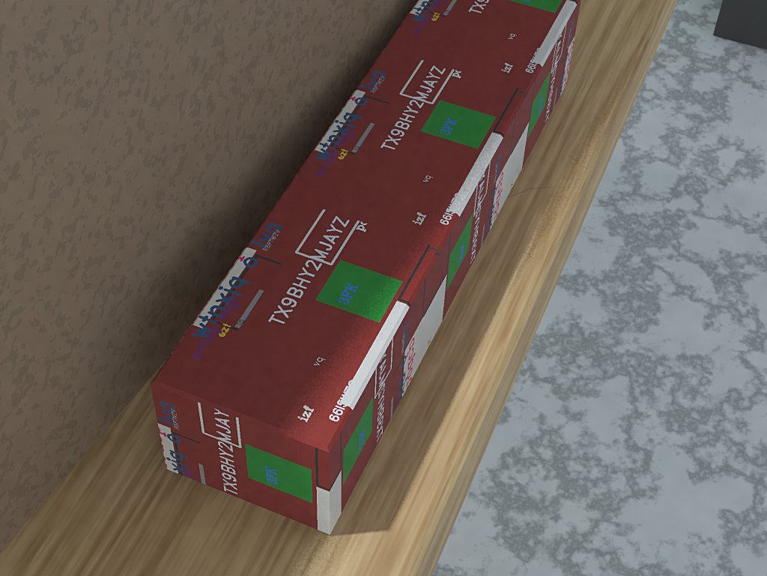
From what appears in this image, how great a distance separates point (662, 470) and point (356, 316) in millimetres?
996

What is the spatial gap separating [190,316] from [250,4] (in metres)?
0.086

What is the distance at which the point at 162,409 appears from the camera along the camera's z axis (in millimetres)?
285

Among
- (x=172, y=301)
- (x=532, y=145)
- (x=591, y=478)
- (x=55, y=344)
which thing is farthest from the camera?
(x=591, y=478)

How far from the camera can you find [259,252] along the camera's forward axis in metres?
0.305

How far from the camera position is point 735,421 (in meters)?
1.273

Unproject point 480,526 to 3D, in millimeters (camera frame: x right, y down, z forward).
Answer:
(93, 227, 1185)

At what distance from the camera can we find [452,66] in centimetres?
35.4

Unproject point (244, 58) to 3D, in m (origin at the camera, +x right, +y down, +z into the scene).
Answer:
(-0.034, -0.056, 0.303)

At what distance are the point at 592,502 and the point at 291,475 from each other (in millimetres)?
965

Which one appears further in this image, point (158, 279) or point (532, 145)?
point (532, 145)

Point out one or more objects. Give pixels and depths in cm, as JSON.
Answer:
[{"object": "box", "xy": [362, 259], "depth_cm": 30.5}]

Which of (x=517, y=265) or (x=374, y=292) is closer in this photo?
(x=374, y=292)

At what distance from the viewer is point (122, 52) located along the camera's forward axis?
0.836ft

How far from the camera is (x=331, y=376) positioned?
28.1cm

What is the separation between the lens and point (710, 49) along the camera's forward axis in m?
1.674

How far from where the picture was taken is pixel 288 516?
297 millimetres

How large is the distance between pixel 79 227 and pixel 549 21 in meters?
0.168
